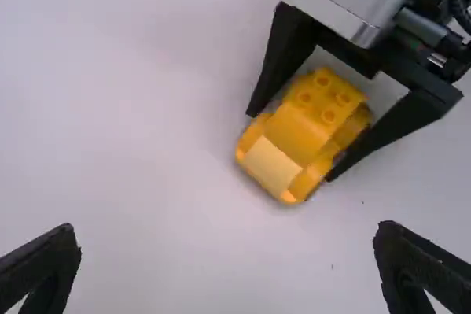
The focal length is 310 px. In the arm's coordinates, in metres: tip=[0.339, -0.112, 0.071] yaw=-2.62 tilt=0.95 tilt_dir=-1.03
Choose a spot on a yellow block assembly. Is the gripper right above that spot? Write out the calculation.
Yellow block assembly: at (310, 126)
Spot straight below the gripper: (233, 265)
Error right in the image ≈ 0.048 m
Error up in the image ≈ 0.074 m
Image right, in the arm's axes = (cos(yaw), sin(yaw)) = (cos(-2.62), sin(-2.62)) = (-0.867, -0.498)
Image up, in the arm's axes = (-sin(yaw), cos(yaw)) = (0.498, -0.867)
Move = error right · image right + error up · image up = 0.048 · (-0.867, -0.498) + 0.074 · (0.498, -0.867) = (-0.005, -0.088) m
Target = tip + move = (0.339, -0.112) + (-0.005, -0.088) = (0.334, -0.200) m
Length of the move = √((-0.005)² + (-0.088)²) = 0.088 m
Lined up (within 0.02 m)? 0.088 ≥ 0.02, so no
